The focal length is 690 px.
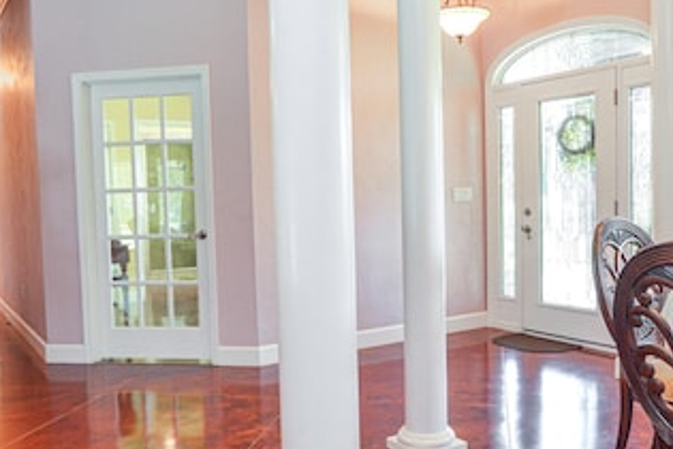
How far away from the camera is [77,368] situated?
4.95m

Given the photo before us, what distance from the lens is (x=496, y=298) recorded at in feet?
19.2

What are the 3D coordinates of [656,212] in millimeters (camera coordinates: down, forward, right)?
(-72, 4250, 1991)

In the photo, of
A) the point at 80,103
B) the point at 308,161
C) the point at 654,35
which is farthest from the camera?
the point at 80,103

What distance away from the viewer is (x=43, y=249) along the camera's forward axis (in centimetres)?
516

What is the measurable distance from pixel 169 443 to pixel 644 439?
90.2 inches

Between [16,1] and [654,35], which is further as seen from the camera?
[16,1]

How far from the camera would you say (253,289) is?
192 inches

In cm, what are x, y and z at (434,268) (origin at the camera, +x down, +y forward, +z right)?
(19, 299, 43)

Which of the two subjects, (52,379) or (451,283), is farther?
(451,283)

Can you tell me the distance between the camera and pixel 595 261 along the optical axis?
8.10 feet

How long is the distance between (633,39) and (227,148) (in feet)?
9.59

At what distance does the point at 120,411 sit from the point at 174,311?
122 centimetres

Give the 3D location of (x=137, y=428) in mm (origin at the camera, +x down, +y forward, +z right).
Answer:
(1072, 3637, -1039)

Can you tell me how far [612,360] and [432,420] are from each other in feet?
7.03

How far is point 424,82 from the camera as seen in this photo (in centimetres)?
297

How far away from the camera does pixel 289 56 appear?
161 centimetres

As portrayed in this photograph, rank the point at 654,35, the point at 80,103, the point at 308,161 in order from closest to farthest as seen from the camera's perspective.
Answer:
the point at 308,161 < the point at 654,35 < the point at 80,103

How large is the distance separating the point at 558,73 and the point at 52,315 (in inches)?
166

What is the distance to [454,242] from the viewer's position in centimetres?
578

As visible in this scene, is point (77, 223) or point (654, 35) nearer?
point (654, 35)

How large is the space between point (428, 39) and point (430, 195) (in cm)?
67

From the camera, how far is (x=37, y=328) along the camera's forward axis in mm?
5590
